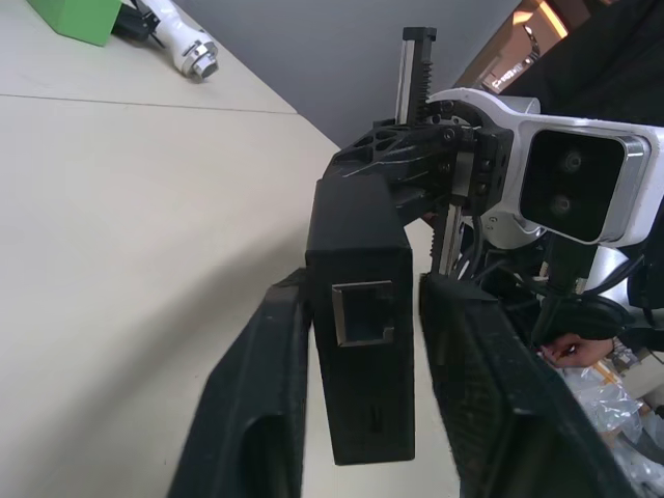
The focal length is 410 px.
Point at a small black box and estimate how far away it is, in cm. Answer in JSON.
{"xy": [357, 331], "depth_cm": 9.0}
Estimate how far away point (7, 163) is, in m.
0.228
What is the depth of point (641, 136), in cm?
13.5
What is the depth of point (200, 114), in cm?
44.4
